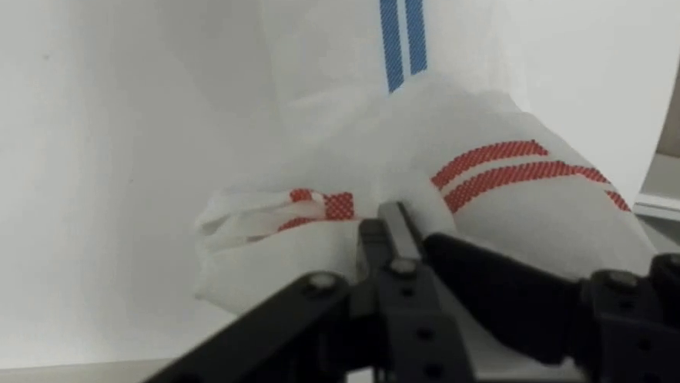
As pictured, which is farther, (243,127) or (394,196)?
(243,127)

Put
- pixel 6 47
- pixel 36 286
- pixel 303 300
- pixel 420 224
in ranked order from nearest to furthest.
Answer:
pixel 303 300 < pixel 420 224 < pixel 6 47 < pixel 36 286

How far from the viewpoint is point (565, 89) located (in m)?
0.420

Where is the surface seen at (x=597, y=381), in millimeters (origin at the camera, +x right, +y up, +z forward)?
(40, -29, 90)

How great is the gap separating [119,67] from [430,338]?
294mm

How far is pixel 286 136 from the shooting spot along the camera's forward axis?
0.377 meters

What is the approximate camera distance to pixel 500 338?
0.365 ft

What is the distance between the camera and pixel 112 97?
1.113ft

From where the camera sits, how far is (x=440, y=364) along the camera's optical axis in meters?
0.093

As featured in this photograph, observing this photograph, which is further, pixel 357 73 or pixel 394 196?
pixel 357 73

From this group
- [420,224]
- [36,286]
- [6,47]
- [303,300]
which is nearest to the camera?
[303,300]

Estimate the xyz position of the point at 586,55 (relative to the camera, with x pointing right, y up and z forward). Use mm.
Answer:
(175, 97, 412)

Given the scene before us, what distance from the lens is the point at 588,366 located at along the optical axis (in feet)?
0.319

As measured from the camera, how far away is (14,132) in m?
0.334

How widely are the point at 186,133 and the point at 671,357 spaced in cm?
31.4

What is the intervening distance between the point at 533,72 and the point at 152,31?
0.260 m

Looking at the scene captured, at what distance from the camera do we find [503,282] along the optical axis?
0.129m

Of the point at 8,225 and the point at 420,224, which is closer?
the point at 420,224

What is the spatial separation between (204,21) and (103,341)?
249 mm

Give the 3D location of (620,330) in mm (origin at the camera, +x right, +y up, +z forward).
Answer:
(49, -24, 102)

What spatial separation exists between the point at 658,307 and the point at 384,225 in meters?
0.068

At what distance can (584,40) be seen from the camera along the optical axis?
40.6 centimetres

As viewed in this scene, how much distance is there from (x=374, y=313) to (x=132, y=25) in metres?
0.273
